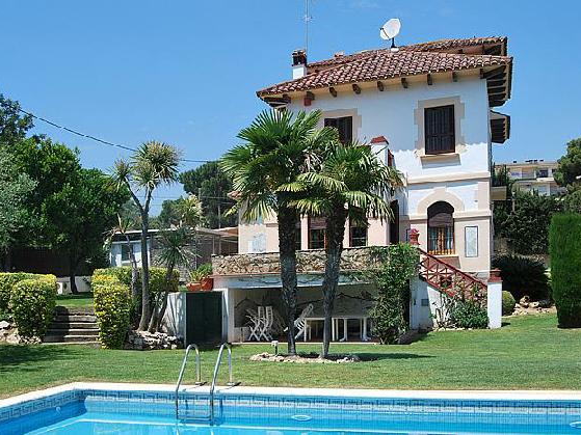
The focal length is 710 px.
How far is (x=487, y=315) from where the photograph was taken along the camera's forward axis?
22981 millimetres

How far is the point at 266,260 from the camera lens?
2261cm

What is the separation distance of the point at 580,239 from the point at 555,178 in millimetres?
51209

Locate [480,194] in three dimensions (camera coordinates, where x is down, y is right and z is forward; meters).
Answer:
(-0.84, 6.99, 26.28)

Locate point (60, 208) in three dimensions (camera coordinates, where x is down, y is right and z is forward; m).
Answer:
(-0.47, -11.45, 35.54)

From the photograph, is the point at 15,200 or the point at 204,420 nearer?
the point at 204,420

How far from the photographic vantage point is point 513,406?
36.3 feet

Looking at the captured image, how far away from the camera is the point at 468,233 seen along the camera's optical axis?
2629cm

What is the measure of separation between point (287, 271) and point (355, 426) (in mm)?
5884

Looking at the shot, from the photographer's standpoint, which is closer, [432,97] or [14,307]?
[14,307]

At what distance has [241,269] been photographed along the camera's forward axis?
22.8 meters

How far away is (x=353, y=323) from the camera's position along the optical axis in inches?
987

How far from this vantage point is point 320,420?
11.7 m

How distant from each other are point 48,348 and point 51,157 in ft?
60.4

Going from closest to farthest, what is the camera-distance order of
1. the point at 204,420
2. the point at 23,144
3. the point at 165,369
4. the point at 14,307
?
the point at 204,420 → the point at 165,369 → the point at 14,307 → the point at 23,144

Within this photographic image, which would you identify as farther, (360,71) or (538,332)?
(360,71)

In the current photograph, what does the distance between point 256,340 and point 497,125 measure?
16.0 metres

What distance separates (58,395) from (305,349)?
865cm

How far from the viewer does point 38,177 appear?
117ft

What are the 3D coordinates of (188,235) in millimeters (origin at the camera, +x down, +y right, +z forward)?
(536, -3090, 21659)

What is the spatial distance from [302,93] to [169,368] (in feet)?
52.5

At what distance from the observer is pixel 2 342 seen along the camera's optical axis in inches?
833

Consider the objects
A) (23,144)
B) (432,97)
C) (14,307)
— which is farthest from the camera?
(23,144)
